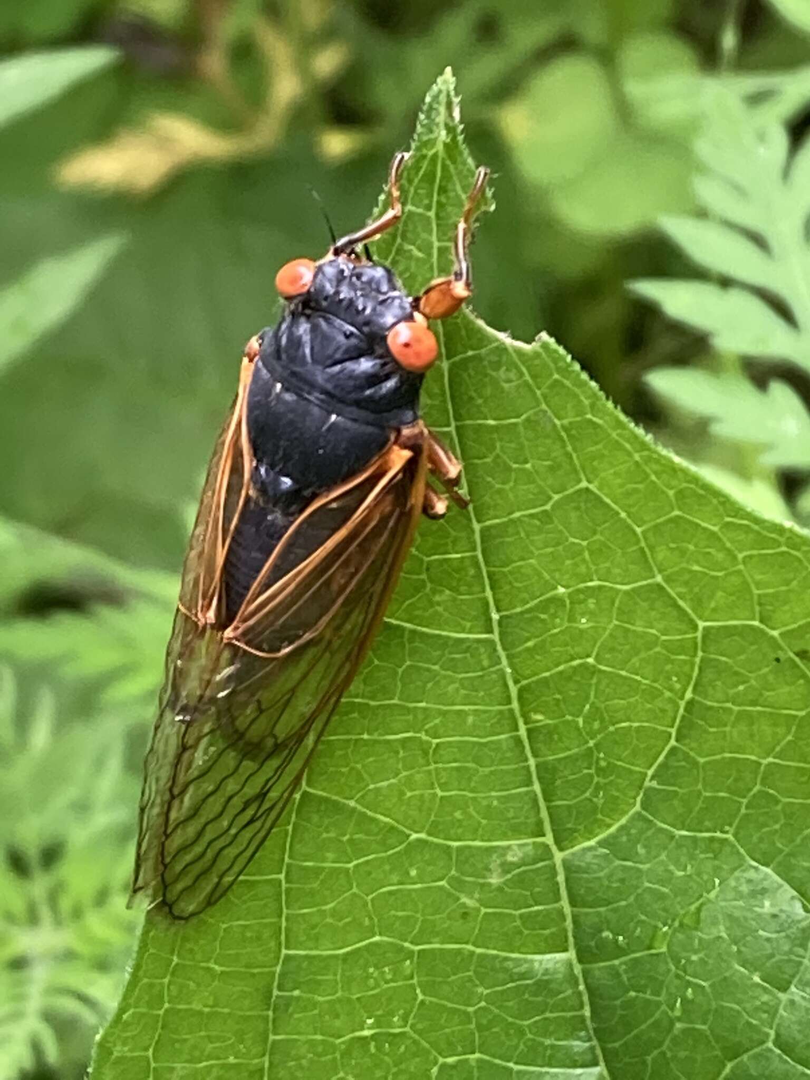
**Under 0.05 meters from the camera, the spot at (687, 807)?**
No

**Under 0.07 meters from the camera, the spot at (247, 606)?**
No

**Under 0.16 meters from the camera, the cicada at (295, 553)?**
Yes

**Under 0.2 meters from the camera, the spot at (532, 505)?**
Yes

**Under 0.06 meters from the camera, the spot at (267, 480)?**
No

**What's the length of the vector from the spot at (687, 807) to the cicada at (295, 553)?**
Just about 2.8 centimeters.

